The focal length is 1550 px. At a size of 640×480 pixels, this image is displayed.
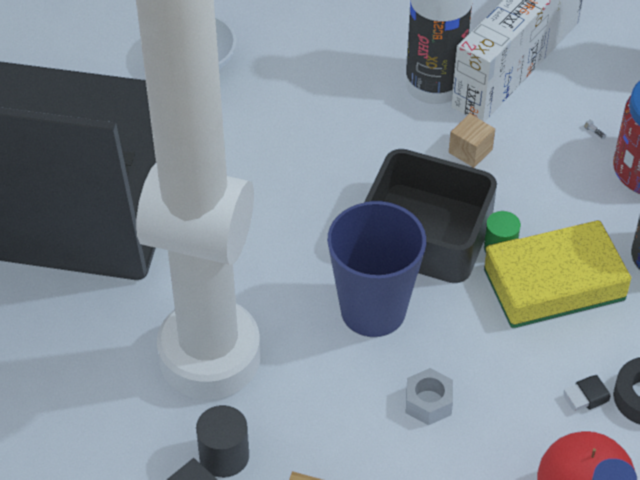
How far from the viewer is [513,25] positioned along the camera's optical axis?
147.7 cm

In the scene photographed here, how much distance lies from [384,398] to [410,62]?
0.365m

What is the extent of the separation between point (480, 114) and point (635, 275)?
22.8cm

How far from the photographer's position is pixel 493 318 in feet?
4.478

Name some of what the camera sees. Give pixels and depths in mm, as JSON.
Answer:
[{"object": "tray", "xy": [440, 208], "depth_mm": 1441}, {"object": "plug", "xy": [587, 393], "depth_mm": 1300}]

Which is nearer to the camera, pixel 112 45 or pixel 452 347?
pixel 452 347

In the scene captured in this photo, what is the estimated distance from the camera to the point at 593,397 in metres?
1.297

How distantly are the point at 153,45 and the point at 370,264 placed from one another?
409 mm

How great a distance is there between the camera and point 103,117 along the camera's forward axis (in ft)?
4.925

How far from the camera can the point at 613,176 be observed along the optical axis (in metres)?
1.470

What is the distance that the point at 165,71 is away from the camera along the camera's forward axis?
3.384 ft

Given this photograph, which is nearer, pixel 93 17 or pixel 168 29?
pixel 168 29

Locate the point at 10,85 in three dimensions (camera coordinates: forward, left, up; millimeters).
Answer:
(1528, 304, 152)

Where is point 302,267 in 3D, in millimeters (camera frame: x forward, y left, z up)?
(1401, 16, -25)

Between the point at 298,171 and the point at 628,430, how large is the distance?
399 mm

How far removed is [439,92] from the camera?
1.516 meters

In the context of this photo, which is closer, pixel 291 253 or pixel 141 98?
pixel 291 253

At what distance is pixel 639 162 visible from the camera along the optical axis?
1.419 m
